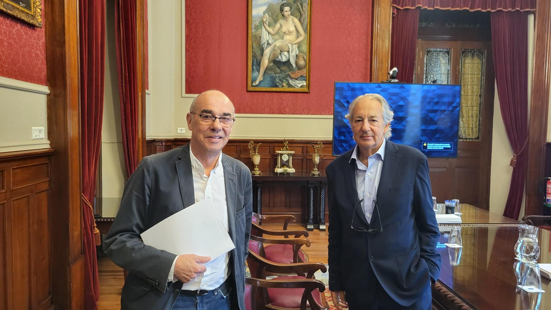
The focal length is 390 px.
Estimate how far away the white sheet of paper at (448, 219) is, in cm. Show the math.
Edges: (436, 218), (461, 218)
True size ≈ 19.9 cm
Size in the image = 461 - 436 = 25 px
Distance from the camera = focal length * true size / size in the image = 390 * 19.9 / 25 = 310.4 cm
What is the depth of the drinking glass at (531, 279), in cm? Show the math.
Edges: (531, 262), (531, 293)
True size ≈ 13.2 cm
Size in the image = 293 - 262 = 31 px
Distance from the camera = focal length * true size / size in the image = 390 * 13.2 / 31 = 166.1 cm
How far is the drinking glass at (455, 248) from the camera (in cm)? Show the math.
Edges: (453, 226), (456, 265)
True size ≈ 23.9 cm
Size in the image = sqrt((456 - 453)^2 + (265 - 226)^2) = 39 px
Distance from the camera = focal length * true size / size in the image = 390 * 23.9 / 39 = 239.0 cm
